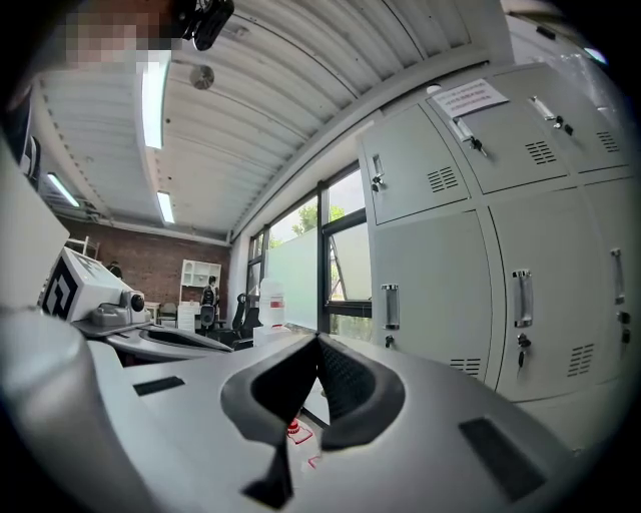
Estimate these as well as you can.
- If I'm looking through this camera, how far away is the locker door handle at <390, 306>?
A: 0.36 m
B: 0.67 m
- A
- In this picture, how far from the camera is the surface at <336, 142>?
A: 2.36 m
B: 1.31 m
- B
- Find the distance between the surface at <328, 222> and the camera.
A: 2.82 m
B: 1.70 m
- B
- From the camera, how far is the surface at <198, 254>?
A: 6.91 m
B: 3.35 m
- B
- Find the depth of the surface at <346, 200>.
A: 1.60 m
B: 1.00 m
C: 0.63 m
D: 0.40 m
- A
- Ranking the surface at <260, 181> and the surface at <219, 153> by distance from the camera, which comes out farther?
A: the surface at <260, 181>
B: the surface at <219, 153>
- A
- Estimate the distance between the camera and the surface at <412, 306>.
A: 0.32 m
B: 0.17 m
- A
